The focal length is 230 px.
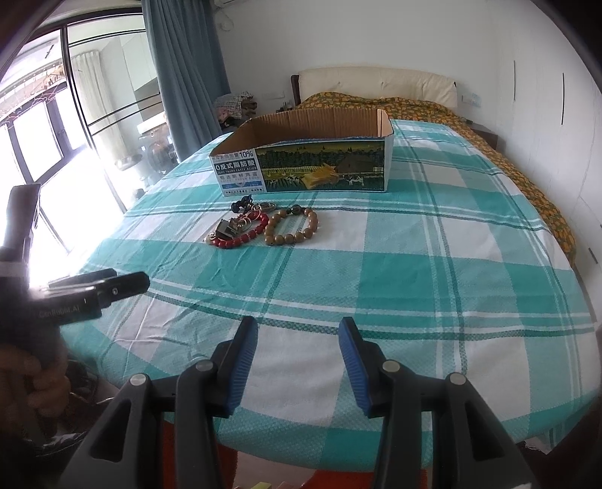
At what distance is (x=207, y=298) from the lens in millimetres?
230

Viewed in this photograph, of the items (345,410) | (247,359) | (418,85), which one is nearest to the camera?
(247,359)

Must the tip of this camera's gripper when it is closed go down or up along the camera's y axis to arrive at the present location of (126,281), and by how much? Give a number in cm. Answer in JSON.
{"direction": "up", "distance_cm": 2.0}

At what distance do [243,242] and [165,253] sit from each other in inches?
5.01

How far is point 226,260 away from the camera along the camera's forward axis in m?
0.266

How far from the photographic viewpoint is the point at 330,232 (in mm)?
270

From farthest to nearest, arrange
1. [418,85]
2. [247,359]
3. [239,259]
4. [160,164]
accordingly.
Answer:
[160,164]
[418,85]
[239,259]
[247,359]

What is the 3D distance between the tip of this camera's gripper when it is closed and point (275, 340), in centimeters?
6.6

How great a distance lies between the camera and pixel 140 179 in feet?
7.873

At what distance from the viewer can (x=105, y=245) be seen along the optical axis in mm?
366

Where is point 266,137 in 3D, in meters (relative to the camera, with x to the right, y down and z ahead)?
(-0.071, -0.283, 0.476)

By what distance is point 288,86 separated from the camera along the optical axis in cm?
203.5

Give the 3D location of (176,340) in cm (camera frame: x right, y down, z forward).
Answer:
(-11.8, 7.9, 19.6)

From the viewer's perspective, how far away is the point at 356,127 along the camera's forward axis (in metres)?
0.418

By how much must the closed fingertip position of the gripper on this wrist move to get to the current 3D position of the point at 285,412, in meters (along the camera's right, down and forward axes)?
(-0.009, 0.073, 0.011)

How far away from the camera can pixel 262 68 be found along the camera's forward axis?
1.910 m

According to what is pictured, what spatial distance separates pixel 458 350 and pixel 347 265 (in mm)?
136

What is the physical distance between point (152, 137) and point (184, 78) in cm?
106.6

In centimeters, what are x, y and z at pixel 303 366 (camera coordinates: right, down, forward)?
(0.5, 8.2, 16.5)

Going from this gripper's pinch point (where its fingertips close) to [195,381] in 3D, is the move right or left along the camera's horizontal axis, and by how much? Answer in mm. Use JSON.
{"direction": "left", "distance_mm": 36}

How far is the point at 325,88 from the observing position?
72.74 inches

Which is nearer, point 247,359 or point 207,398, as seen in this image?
point 207,398

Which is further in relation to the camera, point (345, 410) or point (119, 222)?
point (119, 222)

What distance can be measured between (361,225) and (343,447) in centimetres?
23.3

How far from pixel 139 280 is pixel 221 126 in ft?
7.571

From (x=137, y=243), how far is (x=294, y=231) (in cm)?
28.3

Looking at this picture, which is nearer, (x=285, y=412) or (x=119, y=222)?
(x=285, y=412)
